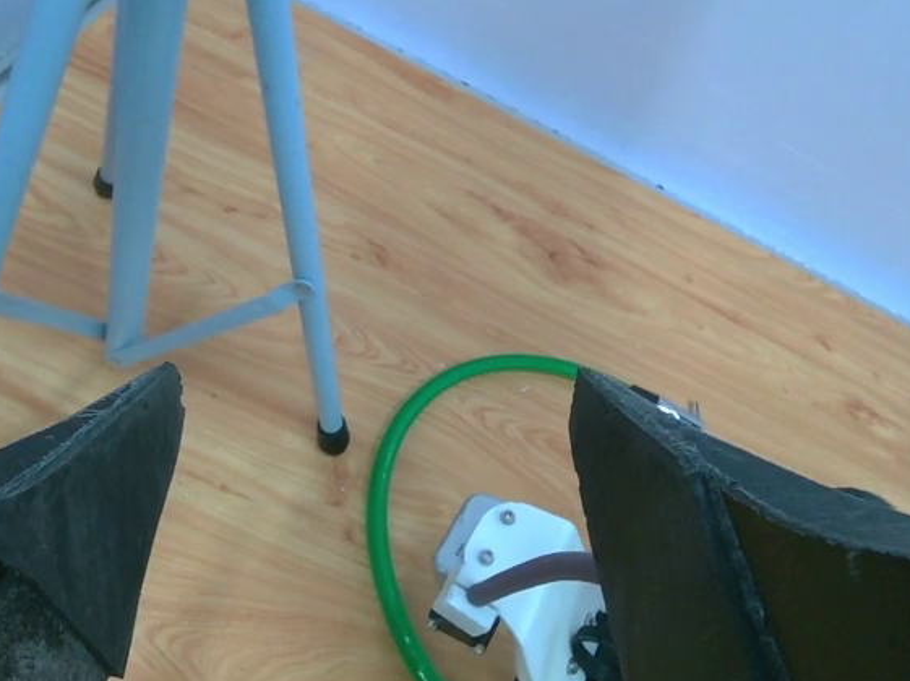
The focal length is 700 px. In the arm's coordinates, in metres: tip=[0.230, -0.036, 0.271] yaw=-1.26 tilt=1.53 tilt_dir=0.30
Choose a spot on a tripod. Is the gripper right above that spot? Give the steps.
Tripod: at (143, 151)
Where the gripper would land: (205, 633)
Error right in the image ~ -0.070 m
Error up in the image ~ 0.130 m
Image right, in the arm's axes = (cos(yaw), sin(yaw)) = (cos(-1.26), sin(-1.26)) = (0.306, -0.952)
Image up, in the arm's axes = (-sin(yaw), cos(yaw)) = (0.952, 0.306)
Move = error right * image right + error up * image up = -0.070 * (0.306, -0.952) + 0.130 * (0.952, 0.306) = (0.102, 0.106) m
New position = tip + move = (0.230, -0.036) + (0.102, 0.106) = (0.332, 0.070) m
Length of the move = sqrt(0.102**2 + 0.106**2) = 0.147 m
Lined up (within 0.02 m)? 0.147 >= 0.02, so no
